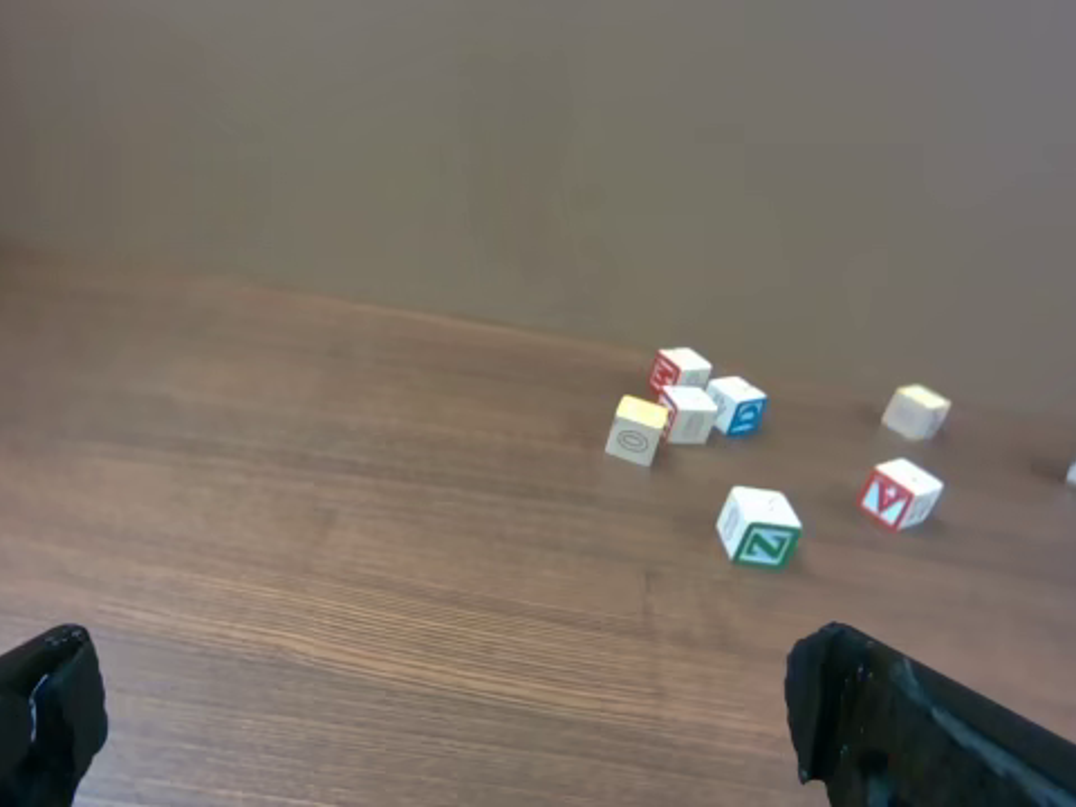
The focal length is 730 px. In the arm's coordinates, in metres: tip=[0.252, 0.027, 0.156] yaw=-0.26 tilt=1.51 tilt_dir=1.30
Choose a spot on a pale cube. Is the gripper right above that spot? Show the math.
Pale cube: pixel (758, 525)
Going straight down, the gripper lands: below the image
Error right in the image ≈ 0.182 m
Error up in the image ≈ 0.234 m
Image right, in the arm's axes = (cos(yaw), sin(yaw)) = (cos(-0.26), sin(-0.26)) = (0.966, -0.257)
Image up, in the arm's axes = (-sin(yaw), cos(yaw)) = (0.257, 0.966)
Move = error right * image right + error up * image up = 0.182 * (0.966, -0.257) + 0.234 * (0.257, 0.966) = (0.236, 0.179) m
Target = tip + move = (0.252, 0.027) + (0.236, 0.179) = (0.488, 0.206) m
Length of the move = sqrt(0.236^2 + 0.179^2) = 0.296 m
Lined up (within 0.02 m)? 0.296 >= 0.02, so no
